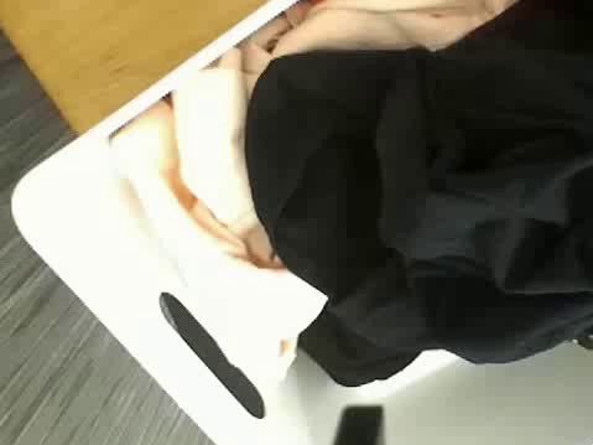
How far does the surface at column 234, row 427 sit from the surface at column 440, row 267?
I'd say 17.8 cm.

How far does the surface at column 201, row 279 sit from the surface at column 276, row 238?
I'd say 6.6 cm.

How far does the surface at column 51, row 136 sit from the surface at column 349, row 382?
I'd say 51.1 cm.

Distance of the surface at column 234, row 427 from the lens?
54.6 cm or so.

Between the surface at column 51, row 136 and the surface at column 357, row 25, what's closest to the camera?
the surface at column 357, row 25

